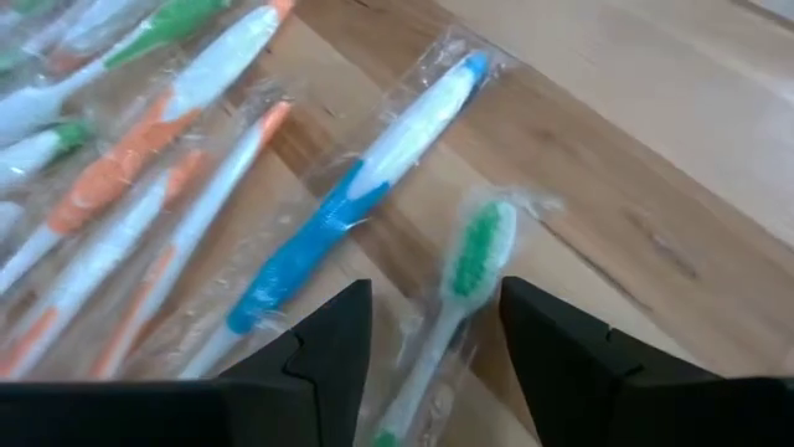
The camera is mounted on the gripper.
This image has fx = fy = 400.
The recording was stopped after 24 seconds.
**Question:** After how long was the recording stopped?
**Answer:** 24 seconds

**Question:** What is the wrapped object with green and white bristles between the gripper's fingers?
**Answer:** It is a toothbrush in a clear plastic wrapper.

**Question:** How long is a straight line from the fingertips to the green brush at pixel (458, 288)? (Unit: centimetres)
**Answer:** 0.4

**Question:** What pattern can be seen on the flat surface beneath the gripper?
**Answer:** It has strips of lighter and darker brown with visible grain.

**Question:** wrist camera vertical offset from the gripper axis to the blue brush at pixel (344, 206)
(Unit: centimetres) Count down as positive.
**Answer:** -1.8

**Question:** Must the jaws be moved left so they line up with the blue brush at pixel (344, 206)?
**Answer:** yes

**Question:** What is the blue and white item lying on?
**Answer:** A wooden surface

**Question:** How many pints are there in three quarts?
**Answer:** 6 pints

